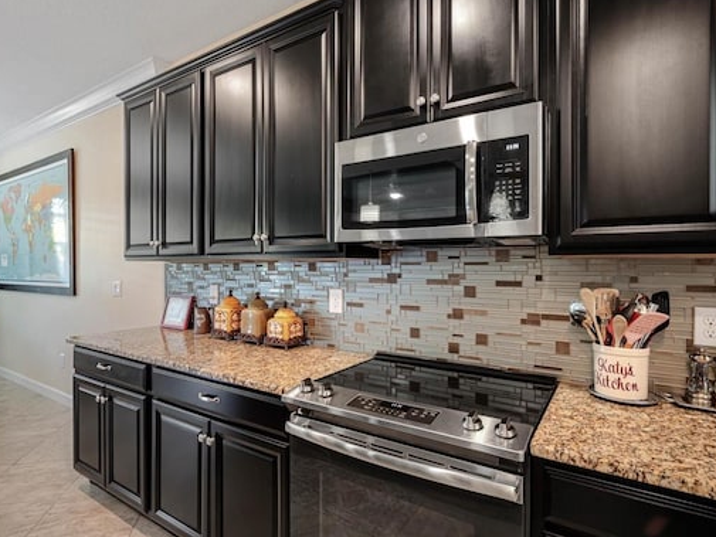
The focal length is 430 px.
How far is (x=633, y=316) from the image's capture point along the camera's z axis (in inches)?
53.2

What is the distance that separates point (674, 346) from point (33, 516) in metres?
3.02

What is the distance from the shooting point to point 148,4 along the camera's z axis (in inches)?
88.7

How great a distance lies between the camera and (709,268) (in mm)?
1337

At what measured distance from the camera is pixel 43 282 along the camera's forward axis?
410 cm

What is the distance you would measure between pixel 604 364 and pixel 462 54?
42.5 inches

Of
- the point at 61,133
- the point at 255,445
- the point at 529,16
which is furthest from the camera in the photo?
the point at 61,133

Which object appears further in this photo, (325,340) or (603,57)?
(325,340)

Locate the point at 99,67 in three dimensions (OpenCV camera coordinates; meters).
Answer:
(-1.83, -1.42, 2.97)

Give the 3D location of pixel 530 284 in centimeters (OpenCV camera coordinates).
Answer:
(65, 6, 161)

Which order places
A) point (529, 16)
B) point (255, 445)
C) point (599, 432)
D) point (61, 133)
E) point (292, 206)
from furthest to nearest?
point (61, 133), point (292, 206), point (255, 445), point (529, 16), point (599, 432)

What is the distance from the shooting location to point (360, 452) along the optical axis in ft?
4.02

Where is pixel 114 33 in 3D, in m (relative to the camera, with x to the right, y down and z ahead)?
(-1.46, -1.41, 2.53)

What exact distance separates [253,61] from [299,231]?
2.83 feet

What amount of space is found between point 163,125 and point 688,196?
2.39 m

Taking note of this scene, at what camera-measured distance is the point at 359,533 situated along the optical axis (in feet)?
4.14

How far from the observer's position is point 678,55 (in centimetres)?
111

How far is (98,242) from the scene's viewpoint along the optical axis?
11.4ft

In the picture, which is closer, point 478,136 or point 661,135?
point 661,135

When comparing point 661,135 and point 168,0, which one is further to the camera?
point 168,0

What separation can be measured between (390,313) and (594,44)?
1.23m

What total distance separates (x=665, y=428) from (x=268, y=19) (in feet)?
8.67

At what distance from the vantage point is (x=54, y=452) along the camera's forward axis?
2952 millimetres
